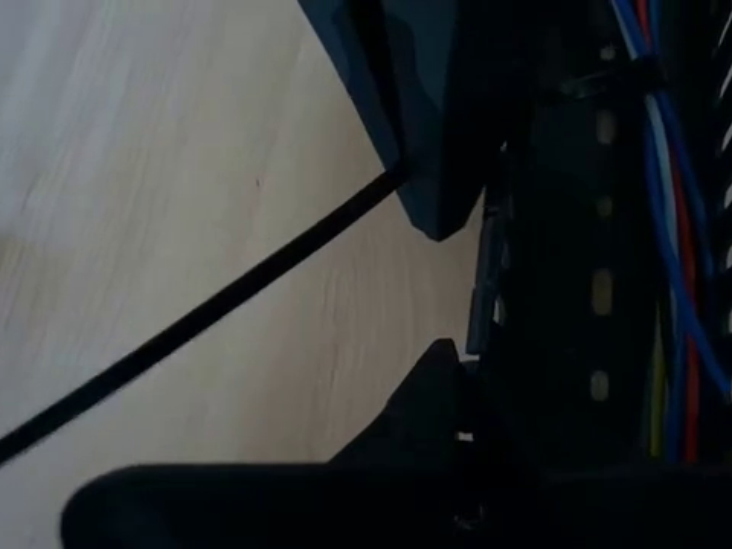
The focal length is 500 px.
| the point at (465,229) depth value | 14.8cm |
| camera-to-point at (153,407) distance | 17.7cm |
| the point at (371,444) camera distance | 6.3cm |
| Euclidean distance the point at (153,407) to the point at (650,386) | 15.6cm |
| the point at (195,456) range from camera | 16.4cm |
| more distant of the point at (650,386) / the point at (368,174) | the point at (368,174) |
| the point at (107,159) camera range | 22.4cm |
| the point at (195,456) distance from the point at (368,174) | 10.8cm |
